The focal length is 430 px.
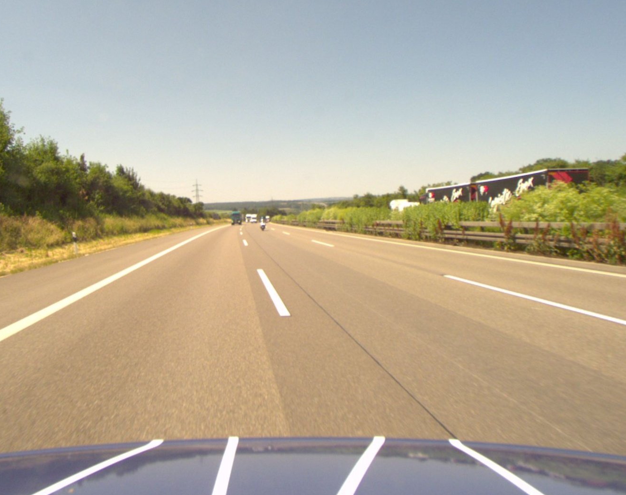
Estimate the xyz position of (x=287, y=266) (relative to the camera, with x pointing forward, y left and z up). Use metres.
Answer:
(14.31, 0.99, -0.60)

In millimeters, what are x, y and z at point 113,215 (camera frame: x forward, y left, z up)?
(40650, 20524, 3196)

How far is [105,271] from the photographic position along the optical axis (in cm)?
1329

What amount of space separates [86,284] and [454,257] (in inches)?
503

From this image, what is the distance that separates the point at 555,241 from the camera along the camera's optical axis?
15.0 metres

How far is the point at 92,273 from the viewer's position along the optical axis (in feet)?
41.8

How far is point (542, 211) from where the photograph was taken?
16.7 metres

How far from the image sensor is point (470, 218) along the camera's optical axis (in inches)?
819

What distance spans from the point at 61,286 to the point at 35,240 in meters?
12.9

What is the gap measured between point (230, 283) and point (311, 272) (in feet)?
9.26

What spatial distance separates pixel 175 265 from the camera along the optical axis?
1508 cm

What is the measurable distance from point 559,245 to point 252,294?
1035 centimetres

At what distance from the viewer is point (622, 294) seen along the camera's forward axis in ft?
32.5

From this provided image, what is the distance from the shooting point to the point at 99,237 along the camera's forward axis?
29867 mm

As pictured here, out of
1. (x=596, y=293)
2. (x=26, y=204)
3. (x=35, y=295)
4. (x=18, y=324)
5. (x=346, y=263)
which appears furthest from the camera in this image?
(x=26, y=204)

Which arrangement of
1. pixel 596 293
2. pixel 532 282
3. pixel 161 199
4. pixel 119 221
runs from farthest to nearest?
pixel 161 199
pixel 119 221
pixel 532 282
pixel 596 293

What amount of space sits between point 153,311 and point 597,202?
14201mm

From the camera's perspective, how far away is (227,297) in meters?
8.84

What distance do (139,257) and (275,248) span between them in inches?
265

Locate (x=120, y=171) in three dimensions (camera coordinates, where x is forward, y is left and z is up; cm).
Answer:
(5630, 2750, 1070)

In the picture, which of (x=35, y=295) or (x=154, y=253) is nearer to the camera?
(x=35, y=295)

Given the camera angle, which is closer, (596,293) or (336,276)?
(596,293)

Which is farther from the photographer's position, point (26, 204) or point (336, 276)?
point (26, 204)
